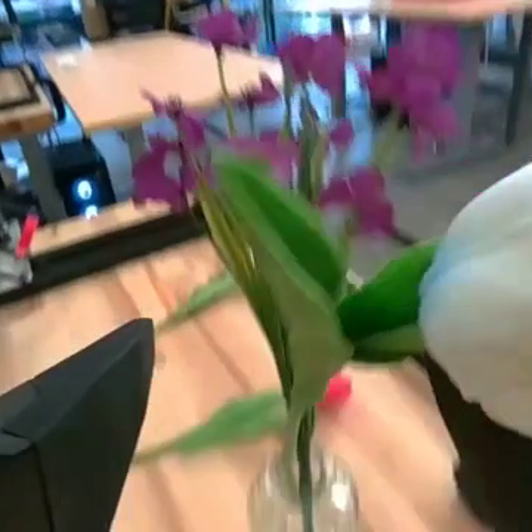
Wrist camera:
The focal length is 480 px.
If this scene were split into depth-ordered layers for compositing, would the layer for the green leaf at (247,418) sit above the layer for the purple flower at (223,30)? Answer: no
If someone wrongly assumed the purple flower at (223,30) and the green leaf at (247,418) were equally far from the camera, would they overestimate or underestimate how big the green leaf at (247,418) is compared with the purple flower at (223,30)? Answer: underestimate
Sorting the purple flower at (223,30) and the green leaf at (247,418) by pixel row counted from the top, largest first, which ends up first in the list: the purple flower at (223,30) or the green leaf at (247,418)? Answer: the green leaf
